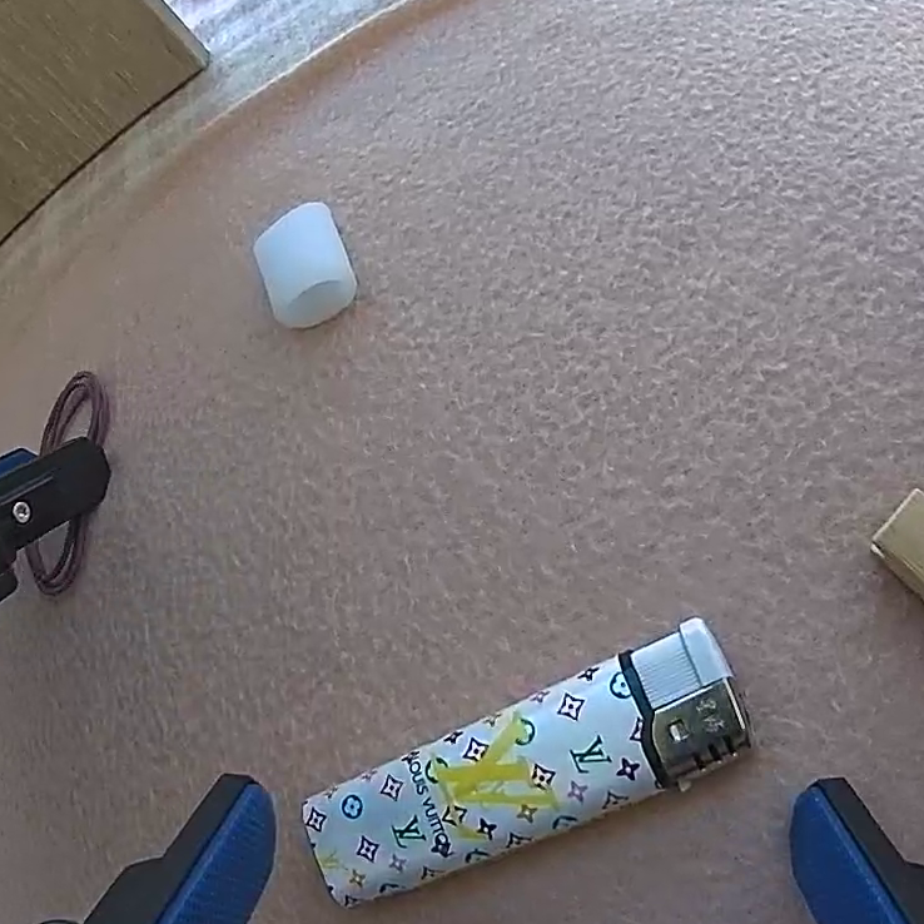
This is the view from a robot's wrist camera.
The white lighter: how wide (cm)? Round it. 2
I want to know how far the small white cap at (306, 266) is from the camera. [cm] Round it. 16
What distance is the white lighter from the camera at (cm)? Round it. 12
